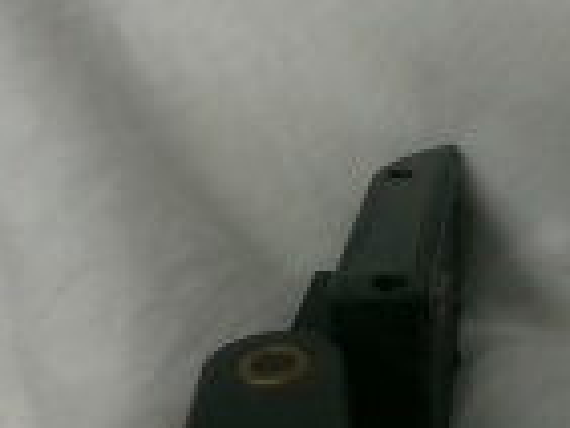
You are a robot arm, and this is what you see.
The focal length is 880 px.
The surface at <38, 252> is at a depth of 146mm.
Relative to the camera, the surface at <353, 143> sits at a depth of 132mm.
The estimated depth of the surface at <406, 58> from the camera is 129mm.
